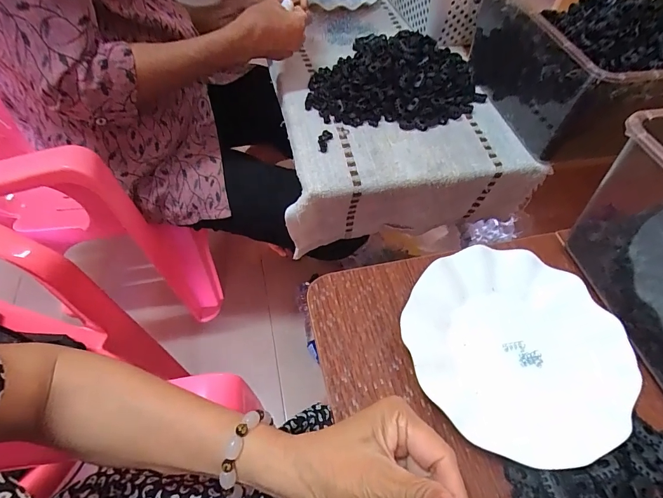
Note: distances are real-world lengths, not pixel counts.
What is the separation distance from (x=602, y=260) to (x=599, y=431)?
0.16m

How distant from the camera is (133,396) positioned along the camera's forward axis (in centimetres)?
27.6

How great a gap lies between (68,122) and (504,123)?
624 mm

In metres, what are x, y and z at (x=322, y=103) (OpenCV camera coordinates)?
(-0.014, -0.213, 0.542)

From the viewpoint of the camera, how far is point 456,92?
559mm

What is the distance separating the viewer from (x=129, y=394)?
27.7 cm

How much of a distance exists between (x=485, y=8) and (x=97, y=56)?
557mm

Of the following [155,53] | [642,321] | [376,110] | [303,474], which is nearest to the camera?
[303,474]

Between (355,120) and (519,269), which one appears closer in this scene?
(519,269)

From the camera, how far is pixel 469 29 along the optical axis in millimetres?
615

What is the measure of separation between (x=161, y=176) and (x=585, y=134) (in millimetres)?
595

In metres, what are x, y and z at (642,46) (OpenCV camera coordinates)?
(0.411, -0.268, 0.487)

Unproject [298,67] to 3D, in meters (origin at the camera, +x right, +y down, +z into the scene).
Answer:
(-0.052, -0.282, 0.570)

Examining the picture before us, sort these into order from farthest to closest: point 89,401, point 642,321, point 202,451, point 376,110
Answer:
point 376,110 > point 642,321 > point 89,401 > point 202,451

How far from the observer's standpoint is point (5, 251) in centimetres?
40.8

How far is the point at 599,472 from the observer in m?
0.26

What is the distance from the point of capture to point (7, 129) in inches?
27.06

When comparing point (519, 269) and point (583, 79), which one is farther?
point (583, 79)

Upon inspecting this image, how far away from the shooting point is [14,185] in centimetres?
46.7

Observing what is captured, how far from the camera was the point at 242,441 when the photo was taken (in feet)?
0.80

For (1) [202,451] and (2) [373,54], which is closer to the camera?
(1) [202,451]

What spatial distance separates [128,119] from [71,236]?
10.80 inches

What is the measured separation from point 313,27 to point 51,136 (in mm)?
440
